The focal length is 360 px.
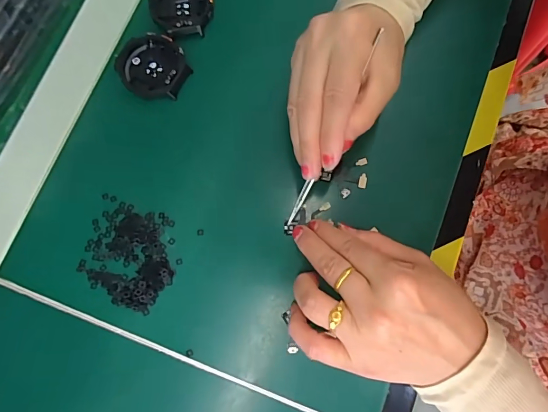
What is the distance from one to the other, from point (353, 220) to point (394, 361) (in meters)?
0.098

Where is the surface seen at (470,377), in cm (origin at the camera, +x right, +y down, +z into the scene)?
(11.0, 9.6, 19.9)

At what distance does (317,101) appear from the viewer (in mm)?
215

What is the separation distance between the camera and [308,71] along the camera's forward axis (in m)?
0.217

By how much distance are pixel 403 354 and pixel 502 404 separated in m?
0.064

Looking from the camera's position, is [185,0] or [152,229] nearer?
[152,229]

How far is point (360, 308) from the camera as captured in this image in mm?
201

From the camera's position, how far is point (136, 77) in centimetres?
28.9

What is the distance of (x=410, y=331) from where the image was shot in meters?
0.195

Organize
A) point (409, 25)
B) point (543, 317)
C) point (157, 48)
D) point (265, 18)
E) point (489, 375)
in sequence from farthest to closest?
point (265, 18) → point (543, 317) → point (157, 48) → point (409, 25) → point (489, 375)

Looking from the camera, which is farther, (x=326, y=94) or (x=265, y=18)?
(x=265, y=18)

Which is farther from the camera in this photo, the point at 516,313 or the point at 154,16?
the point at 516,313

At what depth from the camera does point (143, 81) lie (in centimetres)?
28.8

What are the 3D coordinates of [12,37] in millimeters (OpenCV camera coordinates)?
(-200, -128, 285)

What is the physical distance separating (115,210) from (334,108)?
173mm

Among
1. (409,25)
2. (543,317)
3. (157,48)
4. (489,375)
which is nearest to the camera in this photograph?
(489,375)

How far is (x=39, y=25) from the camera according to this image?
296mm

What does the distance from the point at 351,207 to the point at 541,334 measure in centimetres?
26.3

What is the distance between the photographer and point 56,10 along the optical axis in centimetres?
30.2

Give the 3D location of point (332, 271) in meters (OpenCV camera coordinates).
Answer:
(0.036, 0.040, 0.219)

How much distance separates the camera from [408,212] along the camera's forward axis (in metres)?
0.261

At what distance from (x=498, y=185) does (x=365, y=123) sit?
24.7cm
